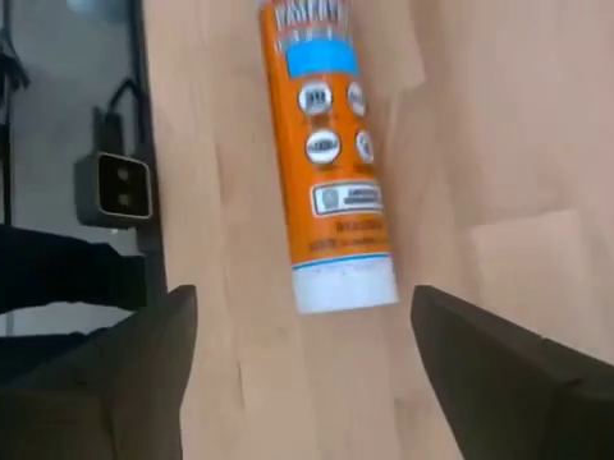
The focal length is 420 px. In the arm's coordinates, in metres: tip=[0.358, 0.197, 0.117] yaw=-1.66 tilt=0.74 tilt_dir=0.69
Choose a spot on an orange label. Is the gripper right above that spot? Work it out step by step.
Orange label: at (331, 196)
Spot straight below the gripper: (417, 297)
Offset right in the image: about -0.024 m
Offset up in the image: about 0.046 m
Image right, in the arm's axes = (cos(yaw), sin(yaw)) = (cos(-1.66), sin(-1.66)) = (-0.089, -0.996)
Image up, in the arm's axes = (-sin(yaw), cos(yaw)) = (0.996, -0.089)
Move = offset right * image right + offset up * image up = -0.024 * (-0.089, -0.996) + 0.046 * (0.996, -0.089) = (0.048, 0.020) m
Goal = tip + move = (0.358, 0.197) + (0.048, 0.020) = (0.406, 0.217) m
Length of the move = sqrt(0.048^2 + 0.020^2) = 0.052 m
Lined up (within 0.02 m)? 0.052 >= 0.02, so no
